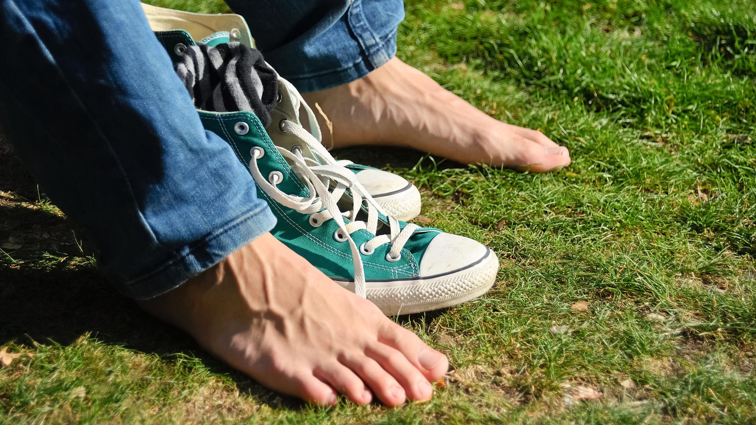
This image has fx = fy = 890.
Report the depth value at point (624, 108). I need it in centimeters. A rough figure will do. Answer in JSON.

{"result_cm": 104}

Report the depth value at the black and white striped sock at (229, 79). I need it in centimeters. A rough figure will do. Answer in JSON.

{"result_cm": 70}

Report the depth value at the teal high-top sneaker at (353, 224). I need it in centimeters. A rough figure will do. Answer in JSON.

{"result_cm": 72}

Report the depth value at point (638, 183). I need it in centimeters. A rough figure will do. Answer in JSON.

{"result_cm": 92}

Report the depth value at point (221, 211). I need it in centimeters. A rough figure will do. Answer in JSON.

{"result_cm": 60}

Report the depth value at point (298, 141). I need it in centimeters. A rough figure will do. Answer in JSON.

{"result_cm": 75}

